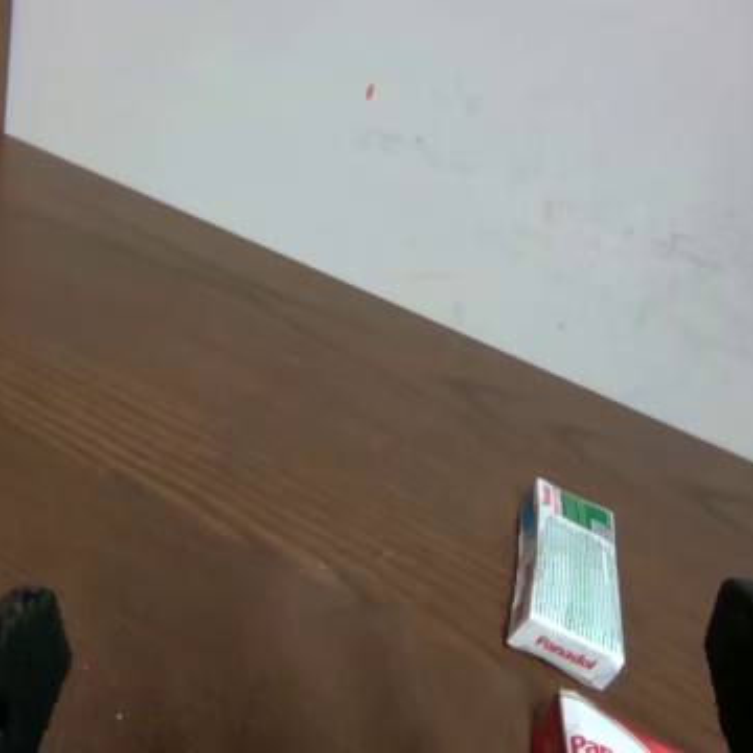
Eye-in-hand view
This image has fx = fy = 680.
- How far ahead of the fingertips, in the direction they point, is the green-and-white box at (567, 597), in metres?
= 0.177
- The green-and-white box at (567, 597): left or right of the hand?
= right
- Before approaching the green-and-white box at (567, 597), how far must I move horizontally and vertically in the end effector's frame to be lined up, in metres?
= right: 0.096, then down: 0.167
